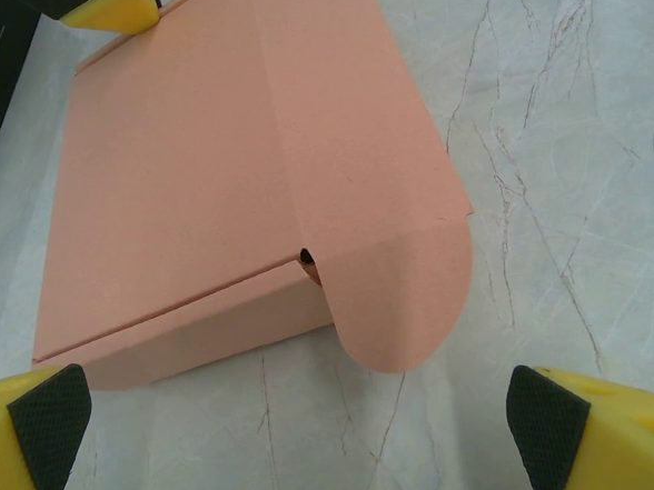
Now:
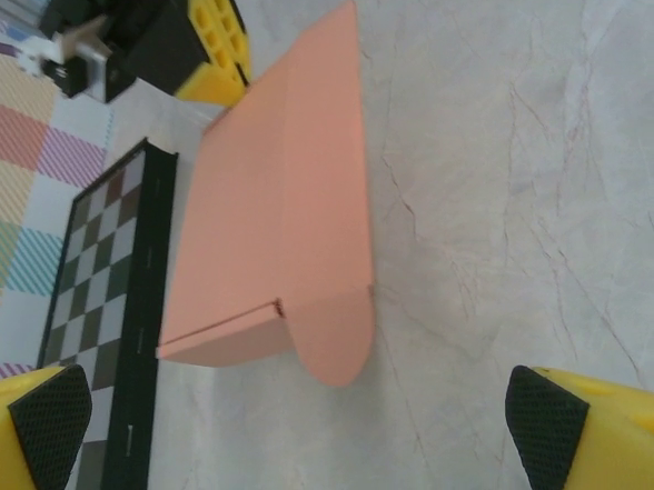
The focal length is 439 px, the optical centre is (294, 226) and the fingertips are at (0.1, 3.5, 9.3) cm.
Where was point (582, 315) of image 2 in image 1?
[534, 267]
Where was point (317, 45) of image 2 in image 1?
out of view
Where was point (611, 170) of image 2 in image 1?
[610, 75]
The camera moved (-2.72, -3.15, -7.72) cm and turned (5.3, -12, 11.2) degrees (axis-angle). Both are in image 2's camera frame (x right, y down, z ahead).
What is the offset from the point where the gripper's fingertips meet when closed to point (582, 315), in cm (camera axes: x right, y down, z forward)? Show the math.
In image 1: (534, 267)
Lens distortion: small
With the camera's turn undone = (534, 267) rotated by (-5.3, 12, -11.2) degrees = (682, 252)
Disparity in x = 682 - 582 = 100 px
Pixels from centre = 682 - 294 = 388 px
Depth = (focal length * move right - pixels from centre * move ahead) / disparity = (439 * (-2.72) - 388 * (-7.72)) / 100 = (-1194.08 - (-2995.36)) / 100 = 1801.28 / 100 = 18.0 cm
Right of the camera ~ 12.0 cm
Down from the camera ~ 3.7 cm
From the fingertips = (right, down, depth) - fingertips = (12.0, 3.7, 18.0) - (0.1, 3.5, 9.3) = (11.9, 0.2, 8.7) cm
Between the fingers? no
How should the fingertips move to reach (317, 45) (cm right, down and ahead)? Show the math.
In image 1: out of view, so can't triangulate
Depth ~ 20.5 cm
Right of the camera ~ 1.1 cm
Down from the camera ~ -8.6 cm
From the fingertips = (right, down, depth) - fingertips = (1.1, -8.6, 20.5) - (0.1, 3.5, 9.3) = (1.0, -12.1, 11.2) cm
Between the fingers? no
